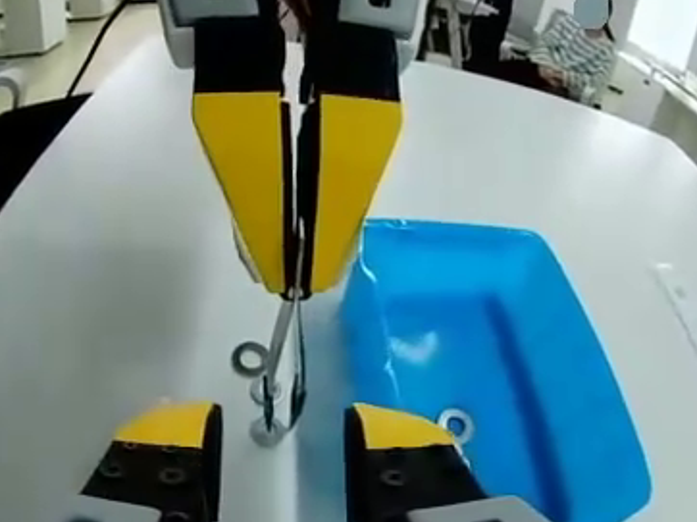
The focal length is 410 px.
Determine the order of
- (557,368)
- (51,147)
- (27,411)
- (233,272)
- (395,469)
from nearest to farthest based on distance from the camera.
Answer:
(395,469) → (27,411) → (557,368) → (233,272) → (51,147)

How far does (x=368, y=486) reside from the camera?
0.247ft

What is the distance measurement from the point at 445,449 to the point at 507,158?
0.390 metres

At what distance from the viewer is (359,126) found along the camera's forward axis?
9.1 cm

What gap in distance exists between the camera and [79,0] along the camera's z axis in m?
2.602

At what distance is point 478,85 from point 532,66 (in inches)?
63.23

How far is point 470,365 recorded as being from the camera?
0.215 m

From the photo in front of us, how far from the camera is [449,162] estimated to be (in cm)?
37.4

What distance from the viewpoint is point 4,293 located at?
0.172 metres

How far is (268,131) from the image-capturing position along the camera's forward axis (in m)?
0.086

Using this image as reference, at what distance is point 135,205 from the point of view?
24.8 centimetres

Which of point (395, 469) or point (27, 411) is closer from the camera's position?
point (395, 469)

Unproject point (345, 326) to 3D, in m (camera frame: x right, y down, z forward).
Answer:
(-0.001, 0.035, 0.213)

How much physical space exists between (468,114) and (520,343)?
348 mm

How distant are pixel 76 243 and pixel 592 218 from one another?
0.452m

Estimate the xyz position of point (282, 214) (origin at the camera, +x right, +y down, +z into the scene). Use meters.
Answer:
(-0.015, -0.010, 0.088)

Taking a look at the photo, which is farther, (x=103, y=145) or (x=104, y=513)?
(x=103, y=145)
